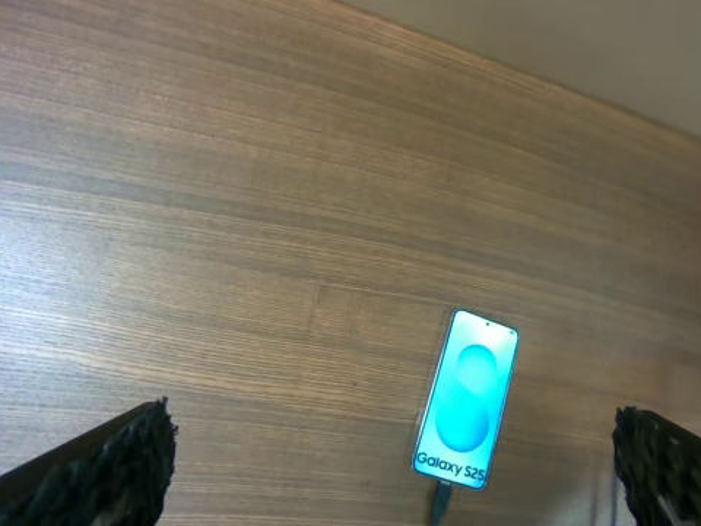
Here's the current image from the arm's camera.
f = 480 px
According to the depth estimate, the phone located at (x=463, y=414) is four hundred eighteen millimetres from the camera.
